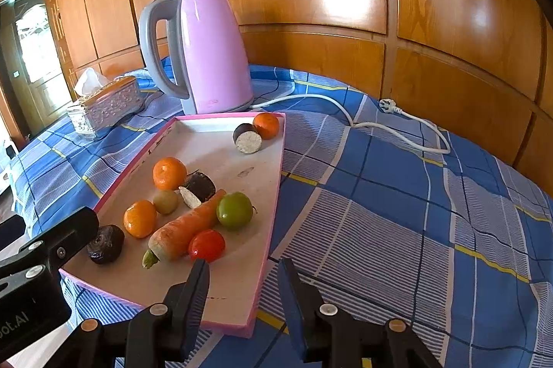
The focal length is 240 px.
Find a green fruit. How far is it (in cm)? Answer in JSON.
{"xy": [233, 211], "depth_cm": 20.3}
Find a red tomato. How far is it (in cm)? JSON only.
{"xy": [206, 246], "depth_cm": 18.4}
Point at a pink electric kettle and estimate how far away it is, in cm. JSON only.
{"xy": [206, 45], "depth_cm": 31.5}
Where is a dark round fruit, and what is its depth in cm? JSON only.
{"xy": [103, 249], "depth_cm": 19.0}
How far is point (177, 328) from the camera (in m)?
0.069
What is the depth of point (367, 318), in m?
0.147
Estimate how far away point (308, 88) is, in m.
0.460
